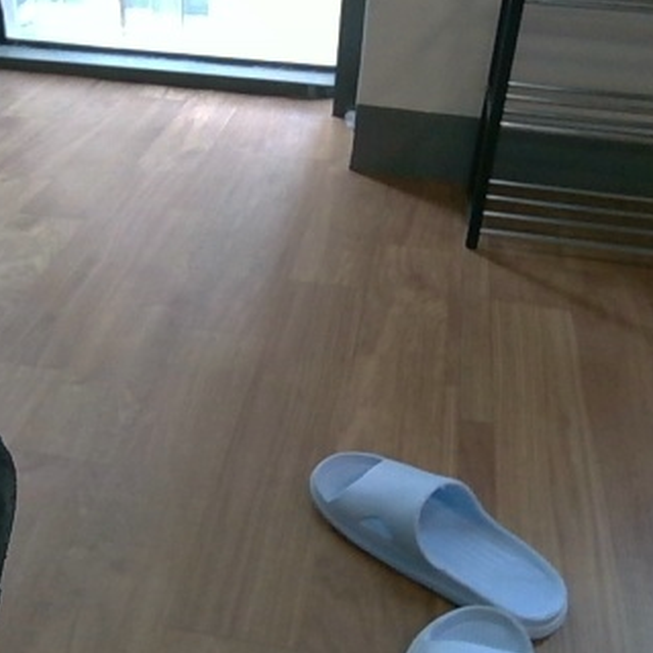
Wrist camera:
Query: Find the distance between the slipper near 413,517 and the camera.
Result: 676 millimeters
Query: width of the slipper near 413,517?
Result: 91 millimeters
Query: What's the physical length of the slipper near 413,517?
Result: 238 millimeters
